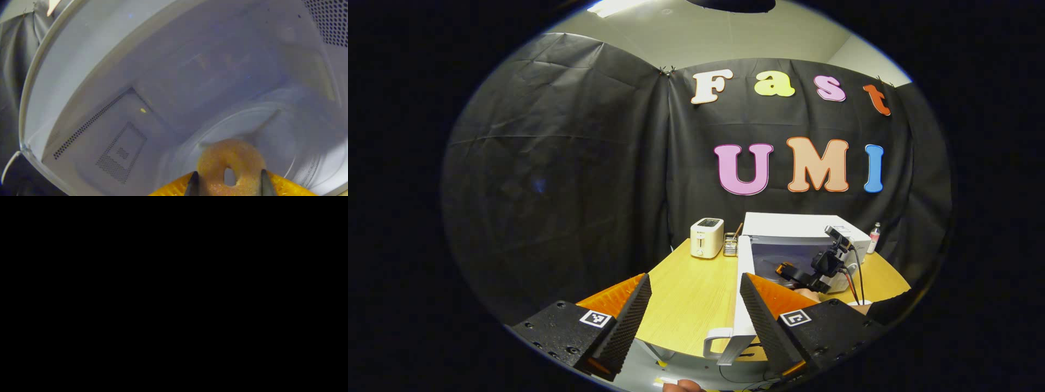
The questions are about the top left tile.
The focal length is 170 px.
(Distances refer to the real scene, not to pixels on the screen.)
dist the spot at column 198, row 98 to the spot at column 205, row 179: 0.242 metres
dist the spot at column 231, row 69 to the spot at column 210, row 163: 0.243 metres
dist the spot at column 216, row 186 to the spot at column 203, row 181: 0.013 metres
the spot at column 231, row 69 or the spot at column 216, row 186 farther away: the spot at column 231, row 69
